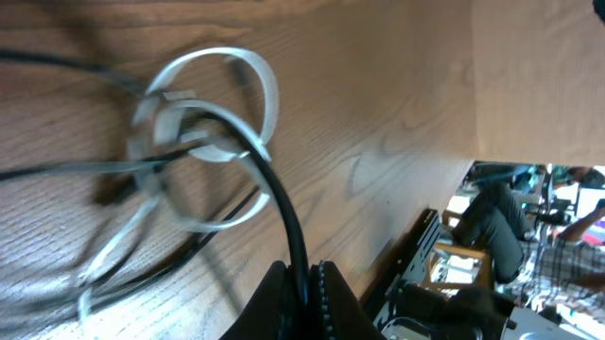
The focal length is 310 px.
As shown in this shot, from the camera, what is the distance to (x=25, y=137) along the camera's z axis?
0.163 metres

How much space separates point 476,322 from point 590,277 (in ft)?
5.637

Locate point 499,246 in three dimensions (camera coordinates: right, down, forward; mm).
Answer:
(1032, 401, 1613)

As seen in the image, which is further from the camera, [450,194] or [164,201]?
[450,194]

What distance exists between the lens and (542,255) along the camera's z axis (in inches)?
64.94

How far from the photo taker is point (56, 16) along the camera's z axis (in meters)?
0.167

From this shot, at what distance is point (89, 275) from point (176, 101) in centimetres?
12.6

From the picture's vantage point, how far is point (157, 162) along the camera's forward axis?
0.704ft

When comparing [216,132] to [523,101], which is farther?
[523,101]

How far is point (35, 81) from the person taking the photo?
0.535 feet

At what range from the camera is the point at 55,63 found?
168 mm

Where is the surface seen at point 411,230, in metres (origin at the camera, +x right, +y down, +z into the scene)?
(0.193, 0.109, 0.552)

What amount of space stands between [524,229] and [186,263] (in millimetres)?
2034

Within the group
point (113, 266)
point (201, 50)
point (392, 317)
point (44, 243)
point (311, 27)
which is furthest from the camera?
point (392, 317)

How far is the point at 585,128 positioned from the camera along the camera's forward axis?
0.669 meters

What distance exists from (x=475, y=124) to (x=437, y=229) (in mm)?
363

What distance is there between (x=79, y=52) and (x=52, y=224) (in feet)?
0.329

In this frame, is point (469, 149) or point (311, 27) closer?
point (311, 27)

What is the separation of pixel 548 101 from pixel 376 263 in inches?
22.66

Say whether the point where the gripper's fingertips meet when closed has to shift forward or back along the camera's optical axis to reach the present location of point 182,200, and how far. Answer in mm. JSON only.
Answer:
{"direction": "forward", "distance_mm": 135}

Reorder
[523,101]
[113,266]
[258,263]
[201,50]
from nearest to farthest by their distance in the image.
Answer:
[113,266] → [201,50] → [258,263] → [523,101]

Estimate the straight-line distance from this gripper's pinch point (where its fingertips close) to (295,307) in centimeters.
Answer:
1.6

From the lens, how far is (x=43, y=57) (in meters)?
0.165

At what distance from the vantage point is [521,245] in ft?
5.542

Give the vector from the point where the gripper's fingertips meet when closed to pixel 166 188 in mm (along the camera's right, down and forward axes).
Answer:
(-98, -21, 125)

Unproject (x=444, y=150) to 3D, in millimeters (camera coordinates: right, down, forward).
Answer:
(294, -42, 643)

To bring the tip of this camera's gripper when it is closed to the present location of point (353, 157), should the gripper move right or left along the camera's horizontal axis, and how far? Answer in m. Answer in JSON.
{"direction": "right", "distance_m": 0.063}
